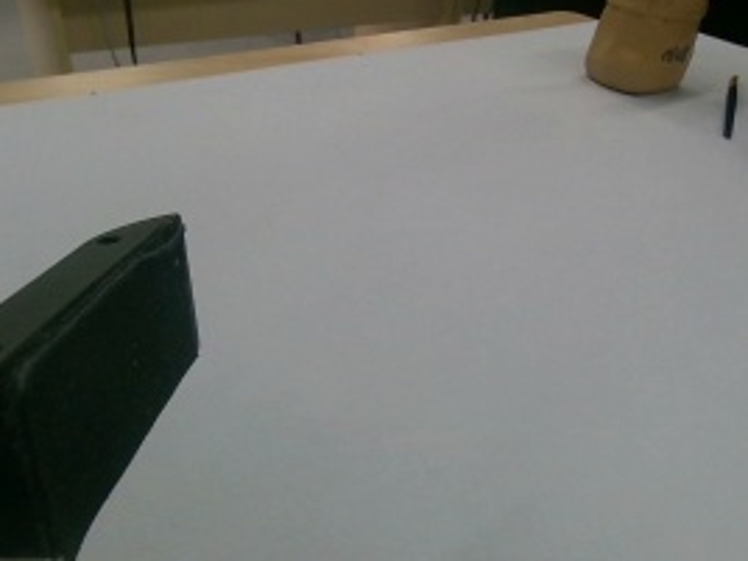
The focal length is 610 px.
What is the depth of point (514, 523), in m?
0.165
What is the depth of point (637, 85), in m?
0.464
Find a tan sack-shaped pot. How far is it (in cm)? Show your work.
Position in the image: (646, 34)
Opposite edges: (599, 19), (693, 47)
Size in pixels = sqrt((693 - 599)^2 + (47 - 19)^2) = 98 px
Real size: about 7.5 cm
Depth = focal length * real size / size in pixels = 610 * 7.5 / 98 = 46.7 cm
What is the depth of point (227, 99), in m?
0.388
